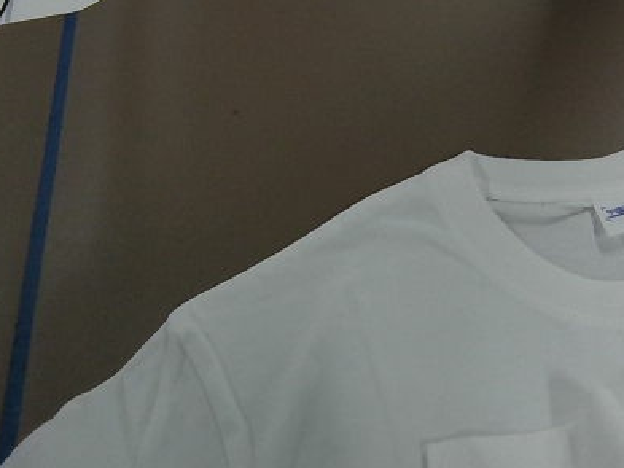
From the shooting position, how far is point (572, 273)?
371 mm

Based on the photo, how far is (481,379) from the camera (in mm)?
356

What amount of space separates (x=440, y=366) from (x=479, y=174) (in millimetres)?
111

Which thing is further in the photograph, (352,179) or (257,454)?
(352,179)

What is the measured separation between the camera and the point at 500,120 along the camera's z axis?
1.385 feet

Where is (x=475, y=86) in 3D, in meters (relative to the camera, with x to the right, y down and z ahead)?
(0.099, -0.089, 0.436)

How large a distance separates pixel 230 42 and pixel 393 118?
0.13 meters

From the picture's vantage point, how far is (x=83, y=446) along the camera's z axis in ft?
1.25

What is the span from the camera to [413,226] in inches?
15.74

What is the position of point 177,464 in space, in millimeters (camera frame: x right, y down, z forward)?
(-64, 110, 368)

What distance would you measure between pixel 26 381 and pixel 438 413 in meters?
0.22

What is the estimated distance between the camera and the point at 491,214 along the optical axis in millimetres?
393

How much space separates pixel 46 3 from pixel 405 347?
526 millimetres

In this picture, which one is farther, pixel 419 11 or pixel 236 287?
pixel 419 11

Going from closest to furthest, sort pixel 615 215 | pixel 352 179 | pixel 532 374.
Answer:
1. pixel 532 374
2. pixel 615 215
3. pixel 352 179

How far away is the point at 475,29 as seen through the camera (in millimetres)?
457

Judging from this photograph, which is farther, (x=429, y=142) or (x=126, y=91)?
(x=126, y=91)

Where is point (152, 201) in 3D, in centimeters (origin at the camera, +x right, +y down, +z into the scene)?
(-9.5, -2.0, 44.5)

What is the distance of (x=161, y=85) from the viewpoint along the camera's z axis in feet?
1.59

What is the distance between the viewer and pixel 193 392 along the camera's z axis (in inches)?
15.04

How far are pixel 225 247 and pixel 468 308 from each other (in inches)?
5.50

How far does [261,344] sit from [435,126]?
0.16 m

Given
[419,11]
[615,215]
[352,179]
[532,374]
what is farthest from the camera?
[419,11]
